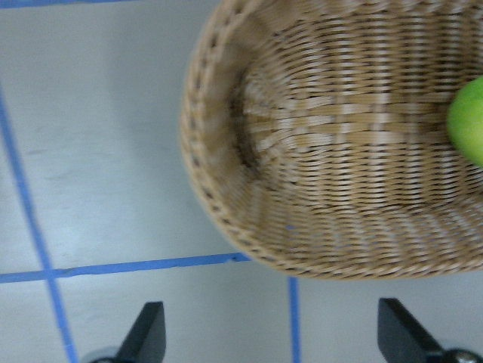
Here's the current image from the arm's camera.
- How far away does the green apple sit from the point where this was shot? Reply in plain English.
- Judging by eye, the green apple is 0.270m from the camera.
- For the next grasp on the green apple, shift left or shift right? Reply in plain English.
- To line up with the green apple, the gripper must shift right.
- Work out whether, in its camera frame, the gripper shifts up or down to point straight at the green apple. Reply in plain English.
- Judging by the wrist camera, the tool tip reaches alignment with the green apple by moving up.
